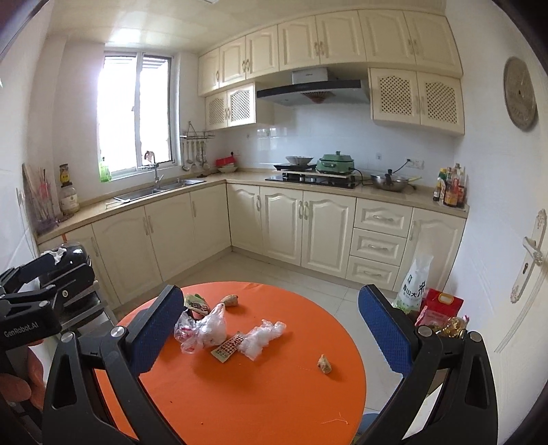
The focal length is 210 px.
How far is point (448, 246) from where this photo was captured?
974 mm

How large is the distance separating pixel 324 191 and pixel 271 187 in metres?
0.426

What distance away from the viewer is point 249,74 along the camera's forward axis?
1519 millimetres

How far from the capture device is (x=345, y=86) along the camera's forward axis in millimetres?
1117

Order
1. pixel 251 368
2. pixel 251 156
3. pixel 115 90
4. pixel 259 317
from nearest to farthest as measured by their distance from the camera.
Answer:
pixel 251 368 < pixel 259 317 < pixel 115 90 < pixel 251 156

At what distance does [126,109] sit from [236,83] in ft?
3.586

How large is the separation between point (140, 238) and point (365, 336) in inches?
62.15

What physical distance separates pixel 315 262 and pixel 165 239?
115.1 cm

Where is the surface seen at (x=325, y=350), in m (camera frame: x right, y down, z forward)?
(0.107, 0.235, 0.338)

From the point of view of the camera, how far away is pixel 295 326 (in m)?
0.408

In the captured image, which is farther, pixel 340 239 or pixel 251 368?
pixel 340 239

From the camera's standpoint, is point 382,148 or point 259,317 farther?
point 382,148

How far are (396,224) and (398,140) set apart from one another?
778 mm

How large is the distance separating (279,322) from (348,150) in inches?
65.47

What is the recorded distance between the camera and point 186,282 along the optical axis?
1592 millimetres

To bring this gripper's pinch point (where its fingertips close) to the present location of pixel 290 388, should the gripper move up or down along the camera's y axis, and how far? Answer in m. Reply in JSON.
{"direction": "down", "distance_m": 0.228}

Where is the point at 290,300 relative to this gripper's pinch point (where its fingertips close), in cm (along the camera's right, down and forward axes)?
(5.2, 14.4, 35.6)

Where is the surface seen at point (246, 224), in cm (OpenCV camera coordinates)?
(-20.1, -1.3, 187.5)

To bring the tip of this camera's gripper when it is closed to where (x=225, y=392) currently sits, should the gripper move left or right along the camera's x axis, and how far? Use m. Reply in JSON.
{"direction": "left", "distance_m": 0.071}

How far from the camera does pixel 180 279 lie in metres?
1.600

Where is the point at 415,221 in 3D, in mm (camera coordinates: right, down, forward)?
(905, -26, 1073)

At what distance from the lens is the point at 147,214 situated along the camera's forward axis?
4.186 ft

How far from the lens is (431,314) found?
2.610ft

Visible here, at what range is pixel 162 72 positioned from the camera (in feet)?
5.288

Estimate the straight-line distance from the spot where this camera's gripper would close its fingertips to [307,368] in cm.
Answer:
28.4

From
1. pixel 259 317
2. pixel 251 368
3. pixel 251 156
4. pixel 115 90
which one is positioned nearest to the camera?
pixel 251 368

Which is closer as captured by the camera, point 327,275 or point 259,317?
point 259,317
